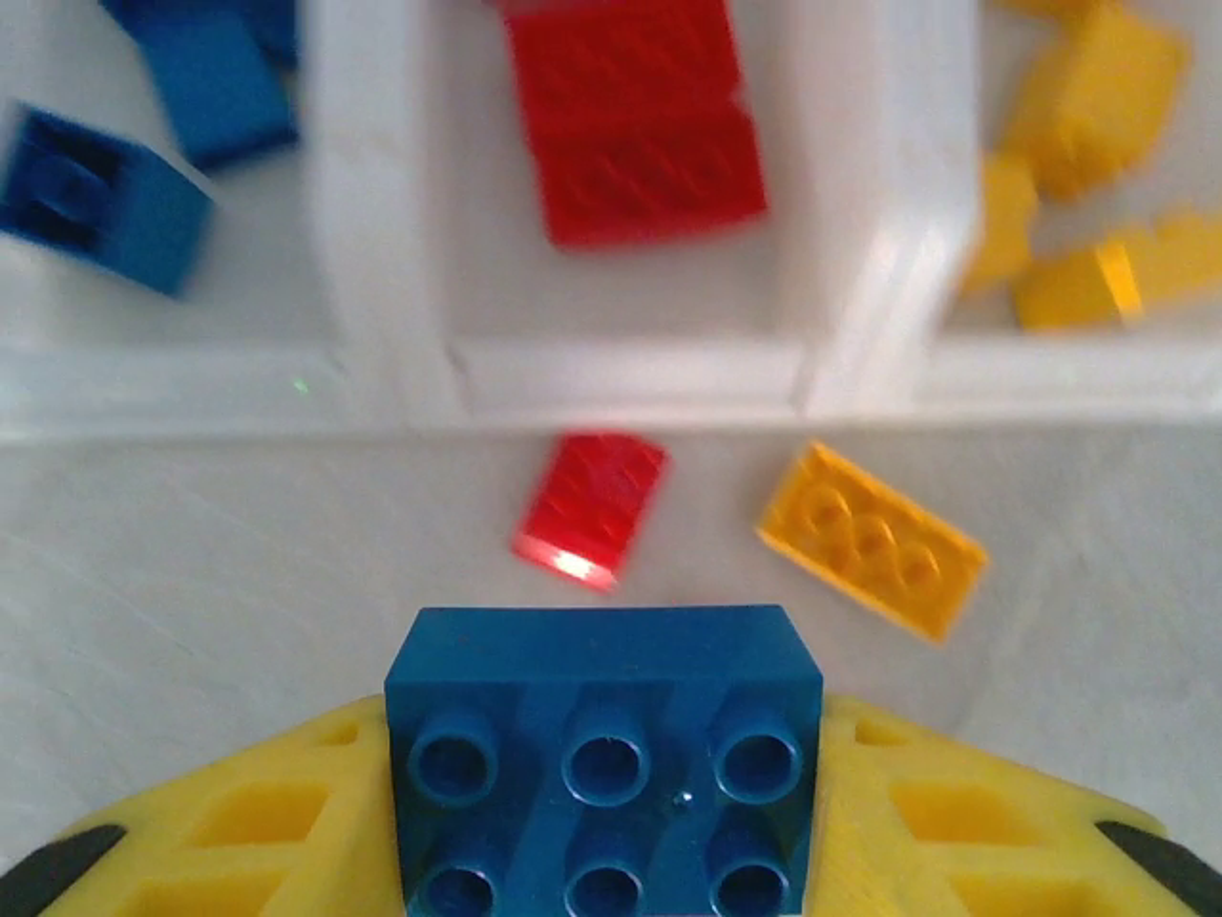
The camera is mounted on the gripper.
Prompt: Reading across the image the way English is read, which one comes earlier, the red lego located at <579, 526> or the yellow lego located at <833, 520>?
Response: the red lego

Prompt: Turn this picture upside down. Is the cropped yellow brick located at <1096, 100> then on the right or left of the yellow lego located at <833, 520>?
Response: left

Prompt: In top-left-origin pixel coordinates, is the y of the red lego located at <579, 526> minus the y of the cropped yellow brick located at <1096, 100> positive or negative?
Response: positive

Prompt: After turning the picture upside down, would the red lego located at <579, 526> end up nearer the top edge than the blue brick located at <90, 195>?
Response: yes

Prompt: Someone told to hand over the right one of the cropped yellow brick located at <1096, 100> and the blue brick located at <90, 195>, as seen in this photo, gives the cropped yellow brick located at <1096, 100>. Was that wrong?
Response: no

